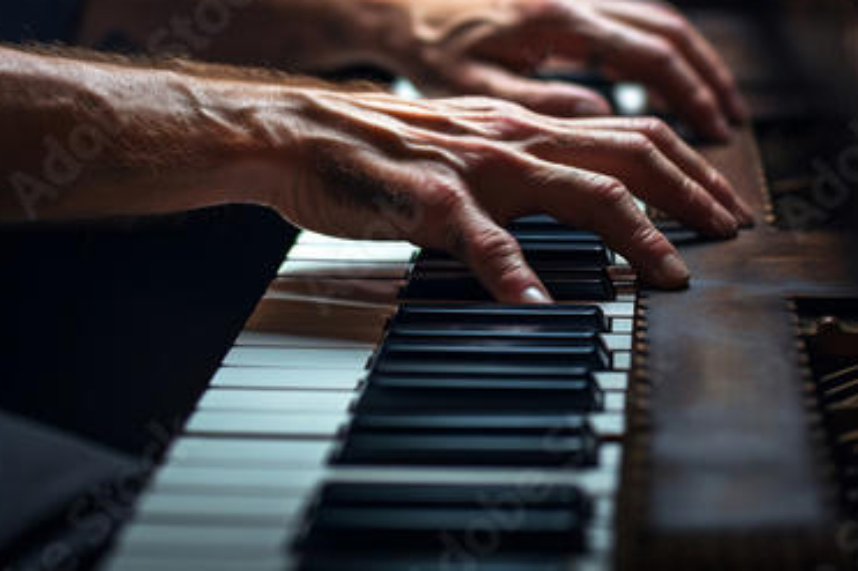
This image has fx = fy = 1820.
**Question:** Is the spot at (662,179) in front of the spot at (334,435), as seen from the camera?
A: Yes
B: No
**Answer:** B

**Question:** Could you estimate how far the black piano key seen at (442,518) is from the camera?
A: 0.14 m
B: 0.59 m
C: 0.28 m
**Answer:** B

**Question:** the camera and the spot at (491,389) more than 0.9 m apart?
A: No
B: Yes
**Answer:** A

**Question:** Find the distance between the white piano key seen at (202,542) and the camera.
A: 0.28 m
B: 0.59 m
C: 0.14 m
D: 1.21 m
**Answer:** B

